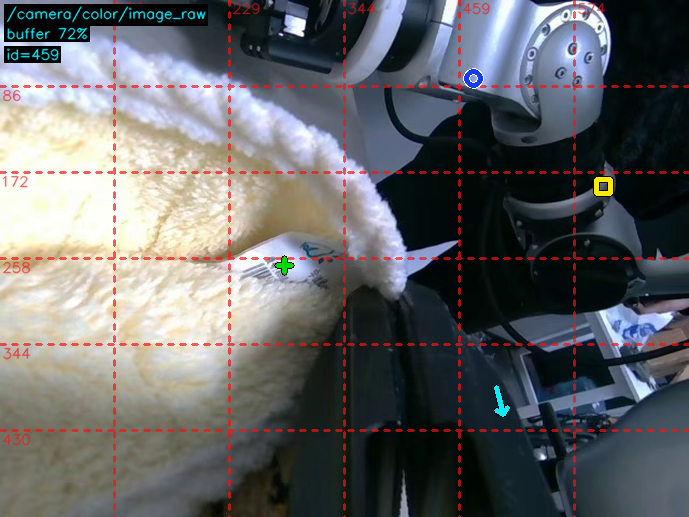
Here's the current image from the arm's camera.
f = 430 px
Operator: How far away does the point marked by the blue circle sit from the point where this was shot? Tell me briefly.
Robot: 19.8 cm from the camera.
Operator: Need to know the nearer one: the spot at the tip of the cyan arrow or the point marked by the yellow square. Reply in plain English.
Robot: The spot at the tip of the cyan arrow, by the look of it.
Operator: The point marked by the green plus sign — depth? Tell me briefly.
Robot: Close to 8.8 cm.
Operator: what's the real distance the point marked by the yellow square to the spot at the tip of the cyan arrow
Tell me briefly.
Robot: About 23.3 cm apart.
